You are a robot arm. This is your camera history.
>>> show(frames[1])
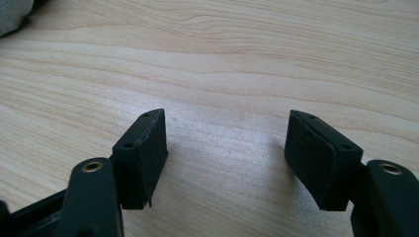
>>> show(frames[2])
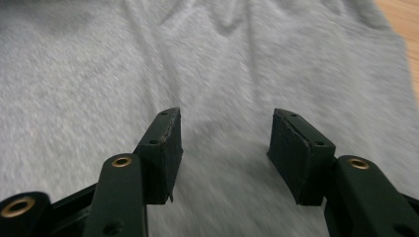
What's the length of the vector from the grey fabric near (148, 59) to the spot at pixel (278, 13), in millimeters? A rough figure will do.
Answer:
About 122 millimetres.
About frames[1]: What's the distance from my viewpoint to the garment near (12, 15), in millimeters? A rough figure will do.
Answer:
Roughly 150 millimetres.
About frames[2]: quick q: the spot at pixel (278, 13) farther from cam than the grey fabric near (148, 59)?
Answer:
yes
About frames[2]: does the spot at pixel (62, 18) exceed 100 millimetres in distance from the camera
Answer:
yes
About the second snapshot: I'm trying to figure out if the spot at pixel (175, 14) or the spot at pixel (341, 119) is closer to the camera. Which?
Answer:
The spot at pixel (341, 119), I think.
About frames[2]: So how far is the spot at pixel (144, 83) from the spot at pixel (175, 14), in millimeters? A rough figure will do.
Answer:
Estimated: 75 millimetres.
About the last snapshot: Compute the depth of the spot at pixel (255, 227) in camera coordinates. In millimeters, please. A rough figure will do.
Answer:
Close to 105 millimetres.
